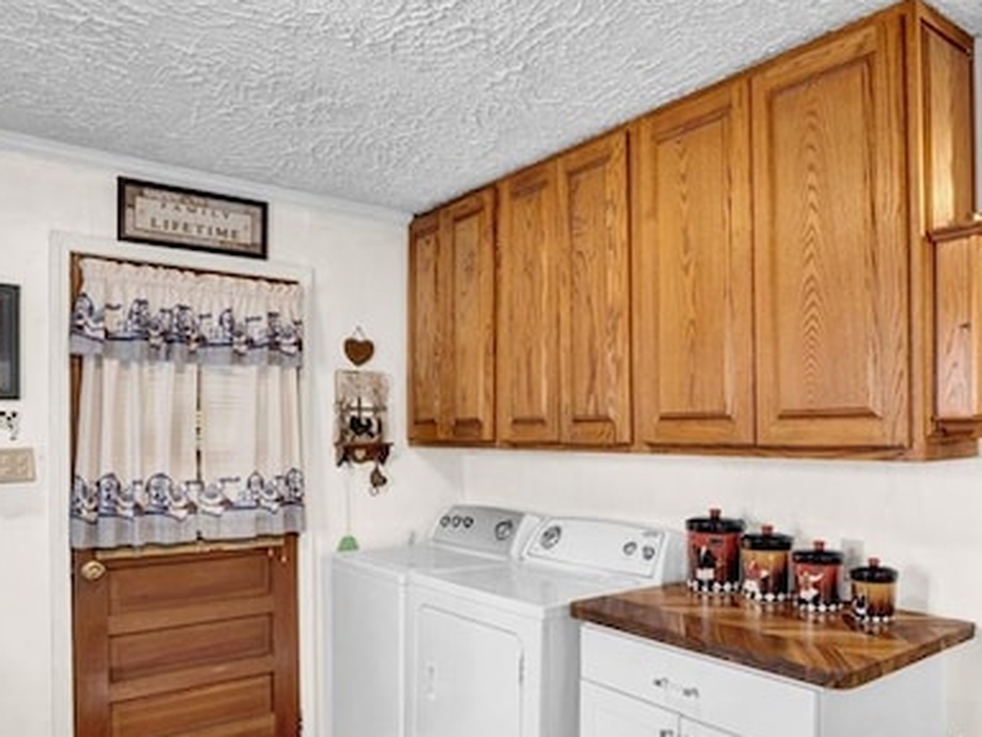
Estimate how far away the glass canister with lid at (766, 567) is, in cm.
227.1
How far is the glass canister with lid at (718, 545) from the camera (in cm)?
238.7
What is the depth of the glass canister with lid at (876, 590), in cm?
198.4
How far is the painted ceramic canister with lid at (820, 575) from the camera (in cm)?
213.5
